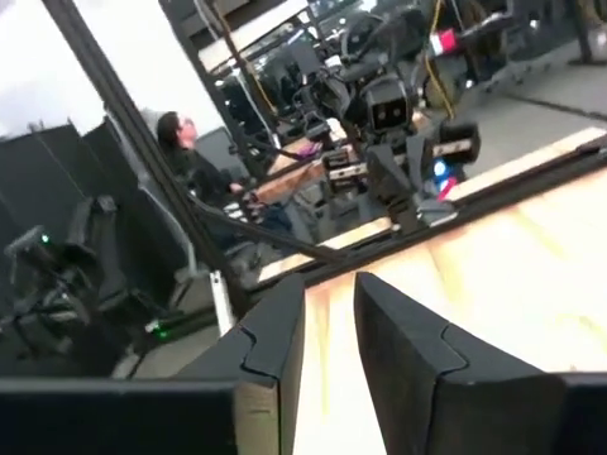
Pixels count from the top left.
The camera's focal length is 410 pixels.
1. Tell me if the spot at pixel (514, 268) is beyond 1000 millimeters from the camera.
No
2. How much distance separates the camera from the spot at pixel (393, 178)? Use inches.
Around 18.1 inches
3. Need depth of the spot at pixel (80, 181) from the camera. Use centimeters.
Around 309.9 centimeters
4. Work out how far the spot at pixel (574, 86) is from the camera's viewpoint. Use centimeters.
Around 346.6 centimeters
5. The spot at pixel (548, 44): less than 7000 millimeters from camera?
Yes
